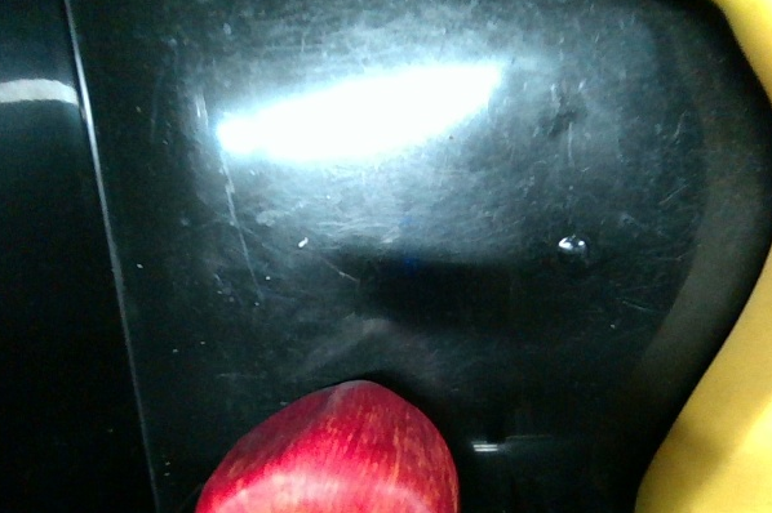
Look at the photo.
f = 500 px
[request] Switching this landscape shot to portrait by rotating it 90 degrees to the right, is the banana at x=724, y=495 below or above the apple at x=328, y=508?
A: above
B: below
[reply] B: below
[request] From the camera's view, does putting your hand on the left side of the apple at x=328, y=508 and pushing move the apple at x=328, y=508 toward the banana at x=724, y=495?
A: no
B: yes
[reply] B: yes
